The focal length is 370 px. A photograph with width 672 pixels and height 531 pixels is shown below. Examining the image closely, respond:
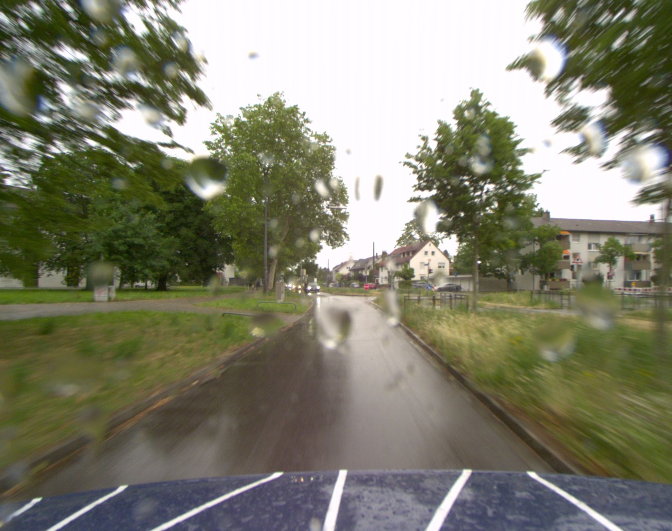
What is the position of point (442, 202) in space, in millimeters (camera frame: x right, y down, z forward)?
(2965, -1728, 10242)

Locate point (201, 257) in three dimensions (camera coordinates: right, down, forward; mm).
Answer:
(-13694, -766, 37982)

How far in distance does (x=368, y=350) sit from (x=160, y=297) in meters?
18.7

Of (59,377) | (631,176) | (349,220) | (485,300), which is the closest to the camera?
(631,176)

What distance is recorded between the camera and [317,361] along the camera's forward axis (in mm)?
7784

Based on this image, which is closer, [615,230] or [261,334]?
[261,334]

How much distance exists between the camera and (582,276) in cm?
5263

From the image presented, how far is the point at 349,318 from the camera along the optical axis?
17209mm

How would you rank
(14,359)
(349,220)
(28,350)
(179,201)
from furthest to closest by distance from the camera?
(349,220) > (179,201) > (28,350) > (14,359)

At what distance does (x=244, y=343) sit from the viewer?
9.45 meters

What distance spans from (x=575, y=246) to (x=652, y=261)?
1205 centimetres

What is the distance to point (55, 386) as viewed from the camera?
458cm

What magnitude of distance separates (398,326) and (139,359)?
850 centimetres

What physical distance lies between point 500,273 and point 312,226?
26738 mm

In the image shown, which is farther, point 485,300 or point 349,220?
point 349,220

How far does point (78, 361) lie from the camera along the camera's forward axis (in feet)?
18.3

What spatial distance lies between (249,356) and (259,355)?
3.49 feet

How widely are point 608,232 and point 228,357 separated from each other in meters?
62.8

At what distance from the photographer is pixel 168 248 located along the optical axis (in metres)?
34.4

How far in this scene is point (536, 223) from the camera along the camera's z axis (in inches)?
1777

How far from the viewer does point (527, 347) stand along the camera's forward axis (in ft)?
22.1

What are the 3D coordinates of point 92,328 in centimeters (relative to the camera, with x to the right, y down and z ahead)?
(-630, 165, 957)

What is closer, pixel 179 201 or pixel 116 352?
pixel 116 352
